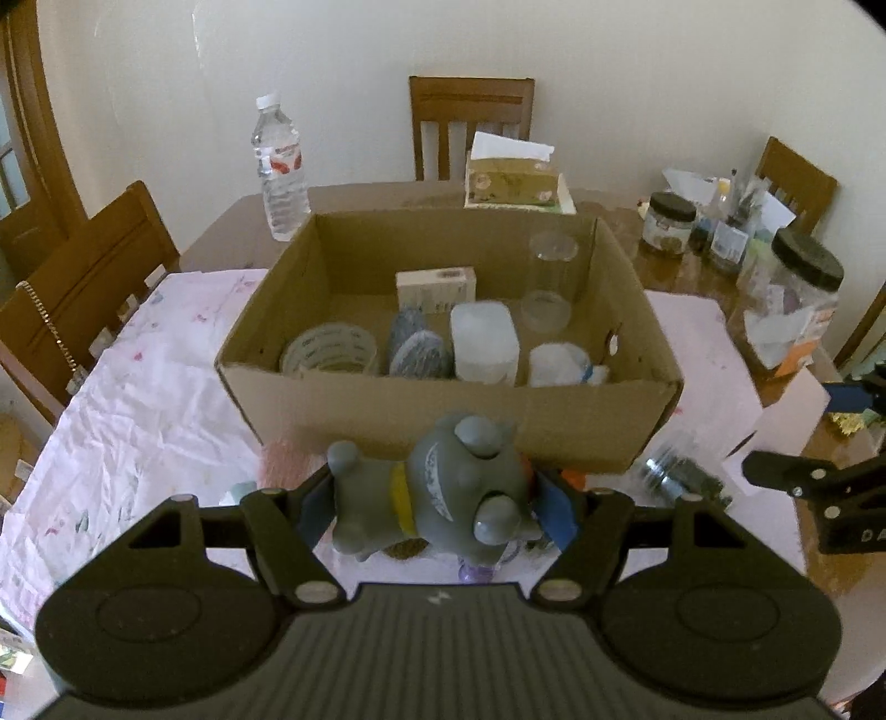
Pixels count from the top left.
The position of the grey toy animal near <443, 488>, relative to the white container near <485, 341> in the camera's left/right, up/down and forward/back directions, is 30 mm to the left, 57 mm down and 155 mm back.
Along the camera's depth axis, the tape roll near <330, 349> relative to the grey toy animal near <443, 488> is farther.
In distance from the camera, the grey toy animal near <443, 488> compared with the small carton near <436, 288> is closer.
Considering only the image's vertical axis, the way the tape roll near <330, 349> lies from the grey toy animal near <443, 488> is up.
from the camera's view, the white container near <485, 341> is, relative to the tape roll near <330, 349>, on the right.
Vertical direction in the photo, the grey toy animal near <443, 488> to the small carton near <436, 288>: up.
